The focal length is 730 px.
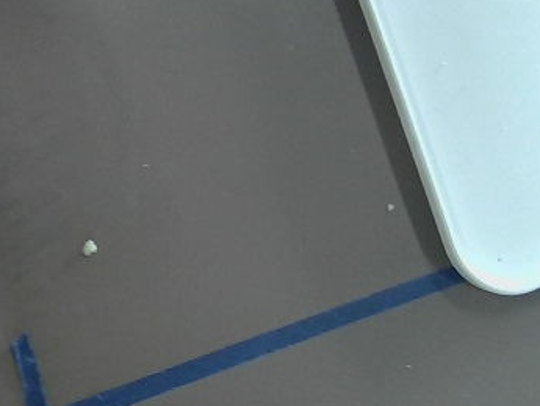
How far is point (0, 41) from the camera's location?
0.316 metres

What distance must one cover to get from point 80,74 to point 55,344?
120mm

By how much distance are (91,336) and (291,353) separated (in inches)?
3.64

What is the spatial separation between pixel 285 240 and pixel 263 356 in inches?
2.16

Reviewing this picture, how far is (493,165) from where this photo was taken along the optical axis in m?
0.382

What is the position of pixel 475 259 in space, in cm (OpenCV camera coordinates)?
(10.1, 2.8, 37.0)

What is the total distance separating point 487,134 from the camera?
0.383 meters

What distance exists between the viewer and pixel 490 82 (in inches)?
15.28

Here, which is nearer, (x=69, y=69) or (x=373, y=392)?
(x=69, y=69)

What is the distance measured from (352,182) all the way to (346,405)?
106 mm

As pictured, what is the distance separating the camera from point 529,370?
372 mm

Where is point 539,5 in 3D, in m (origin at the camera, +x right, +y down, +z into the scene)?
(0.141, -0.103, 0.404)

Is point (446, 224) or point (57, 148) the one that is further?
point (446, 224)

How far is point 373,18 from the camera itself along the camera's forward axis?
1.203ft

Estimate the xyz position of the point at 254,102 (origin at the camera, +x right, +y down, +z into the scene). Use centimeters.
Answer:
(-0.8, -4.7, 34.8)

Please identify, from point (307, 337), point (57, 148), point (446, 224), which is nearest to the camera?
point (57, 148)

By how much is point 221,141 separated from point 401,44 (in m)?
0.107

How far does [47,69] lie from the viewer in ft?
1.051

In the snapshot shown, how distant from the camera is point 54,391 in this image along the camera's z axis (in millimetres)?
300

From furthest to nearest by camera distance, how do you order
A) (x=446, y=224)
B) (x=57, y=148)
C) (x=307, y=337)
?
1. (x=446, y=224)
2. (x=307, y=337)
3. (x=57, y=148)

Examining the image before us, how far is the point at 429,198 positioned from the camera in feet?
1.202

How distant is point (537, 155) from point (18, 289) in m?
0.267

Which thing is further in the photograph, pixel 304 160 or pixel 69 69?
pixel 304 160
